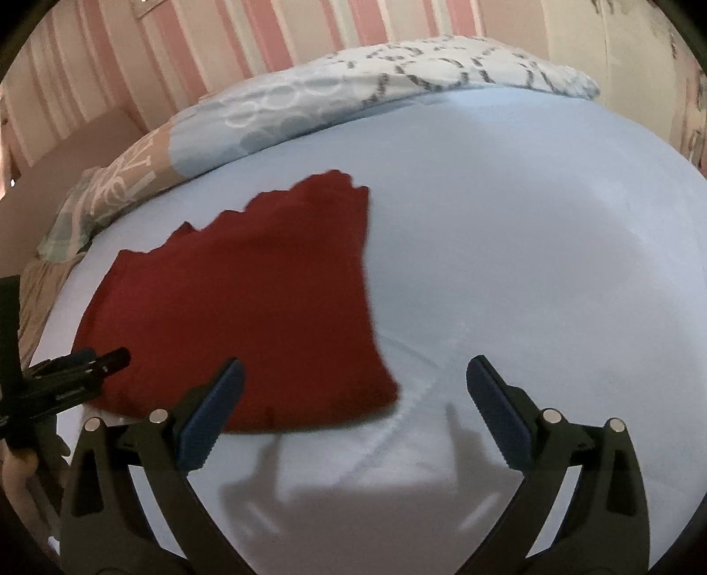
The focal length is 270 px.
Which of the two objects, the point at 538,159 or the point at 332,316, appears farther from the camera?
the point at 538,159

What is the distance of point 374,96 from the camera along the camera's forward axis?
1.592 ft

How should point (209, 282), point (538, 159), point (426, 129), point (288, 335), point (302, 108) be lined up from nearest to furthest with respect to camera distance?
point (288, 335) < point (209, 282) < point (538, 159) < point (426, 129) < point (302, 108)

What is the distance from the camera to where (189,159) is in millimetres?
543

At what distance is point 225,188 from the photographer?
45.4 centimetres

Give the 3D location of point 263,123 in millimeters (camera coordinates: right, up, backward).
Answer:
(-202, 354, -510)

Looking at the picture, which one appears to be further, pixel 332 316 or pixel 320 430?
pixel 332 316

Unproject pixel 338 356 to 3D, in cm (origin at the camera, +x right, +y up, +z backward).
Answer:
(-1.0, -4.6, -16.6)

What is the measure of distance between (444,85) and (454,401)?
614mm

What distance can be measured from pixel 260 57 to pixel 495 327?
63.46 inches

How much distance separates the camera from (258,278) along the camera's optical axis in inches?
8.83

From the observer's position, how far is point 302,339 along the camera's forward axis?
0.18m

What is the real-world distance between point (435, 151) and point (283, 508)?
0.42 metres

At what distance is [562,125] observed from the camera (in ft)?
1.12

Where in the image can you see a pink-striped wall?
(309, 35)

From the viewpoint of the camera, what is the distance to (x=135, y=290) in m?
0.28

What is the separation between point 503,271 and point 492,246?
3.0cm

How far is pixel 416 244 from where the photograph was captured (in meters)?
0.23
